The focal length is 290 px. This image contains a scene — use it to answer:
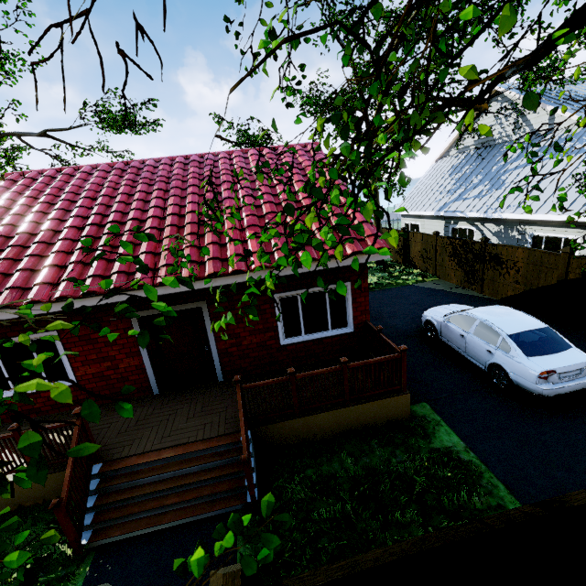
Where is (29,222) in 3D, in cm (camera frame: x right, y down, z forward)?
(-680, -181, 757)

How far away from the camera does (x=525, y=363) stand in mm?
6551

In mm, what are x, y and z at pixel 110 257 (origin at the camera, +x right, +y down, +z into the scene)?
(-4184, -807, 6711)

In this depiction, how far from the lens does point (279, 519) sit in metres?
0.79

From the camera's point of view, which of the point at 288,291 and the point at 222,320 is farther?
the point at 288,291

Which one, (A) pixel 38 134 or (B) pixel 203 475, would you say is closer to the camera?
(B) pixel 203 475

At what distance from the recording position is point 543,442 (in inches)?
225

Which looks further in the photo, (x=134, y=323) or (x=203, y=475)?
(x=134, y=323)

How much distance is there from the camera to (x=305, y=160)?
9.80 meters

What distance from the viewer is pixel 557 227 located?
11367 mm

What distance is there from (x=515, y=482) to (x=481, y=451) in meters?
0.68

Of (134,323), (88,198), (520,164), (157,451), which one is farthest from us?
(520,164)

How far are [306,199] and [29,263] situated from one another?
673cm

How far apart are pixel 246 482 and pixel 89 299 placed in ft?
15.4

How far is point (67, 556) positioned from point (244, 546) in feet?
9.39

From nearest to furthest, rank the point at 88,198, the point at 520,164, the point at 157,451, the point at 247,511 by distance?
the point at 247,511 < the point at 157,451 < the point at 88,198 < the point at 520,164

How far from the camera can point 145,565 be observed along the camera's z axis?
4512mm

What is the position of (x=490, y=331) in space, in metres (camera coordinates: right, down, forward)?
(5.40, 1.06, 8.02)

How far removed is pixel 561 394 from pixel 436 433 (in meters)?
3.01

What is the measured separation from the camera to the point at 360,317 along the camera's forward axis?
26.0 ft

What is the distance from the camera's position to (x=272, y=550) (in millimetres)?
818

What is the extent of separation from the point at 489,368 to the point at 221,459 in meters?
6.76

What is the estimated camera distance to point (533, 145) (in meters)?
4.45
